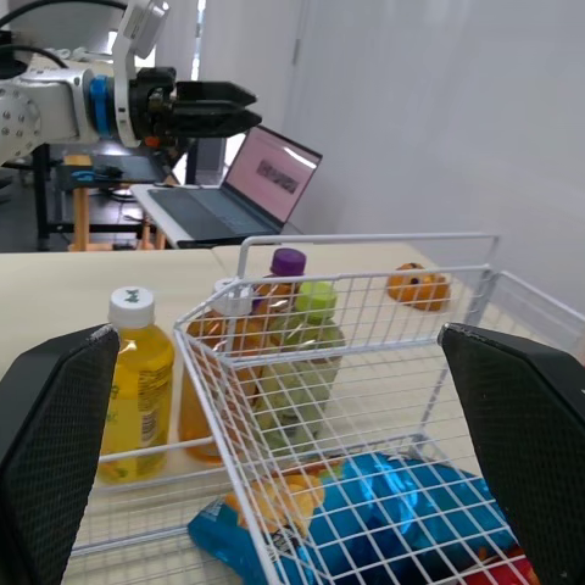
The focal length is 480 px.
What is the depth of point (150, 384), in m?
0.323
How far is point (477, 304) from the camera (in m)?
0.318
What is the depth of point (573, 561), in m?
0.065
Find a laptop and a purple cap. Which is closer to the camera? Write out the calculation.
Laptop: pixel (271, 173), depth: about 117.2 cm
Purple cap: pixel (289, 262), depth: about 38.8 cm
Compare the depths: 38.8 < 117.2
Answer: purple cap
